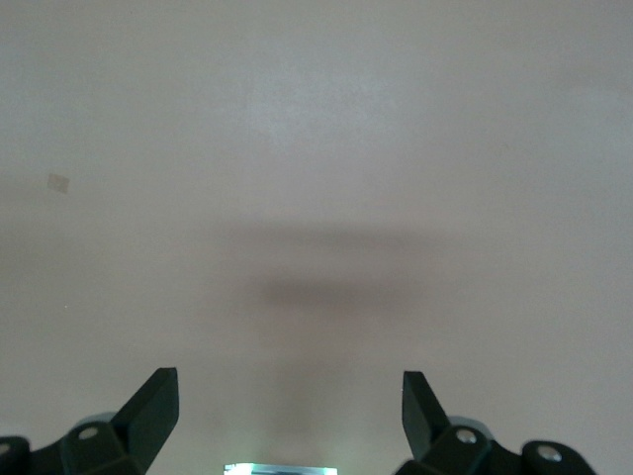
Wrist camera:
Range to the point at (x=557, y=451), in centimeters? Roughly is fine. Around 9cm.
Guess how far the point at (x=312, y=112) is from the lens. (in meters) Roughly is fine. Around 0.54m.
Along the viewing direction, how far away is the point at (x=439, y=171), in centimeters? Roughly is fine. Around 56cm.
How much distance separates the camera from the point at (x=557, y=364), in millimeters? Around 624mm.
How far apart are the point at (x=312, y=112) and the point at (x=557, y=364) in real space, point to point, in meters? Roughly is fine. Around 0.56m.
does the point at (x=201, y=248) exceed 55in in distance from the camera No.
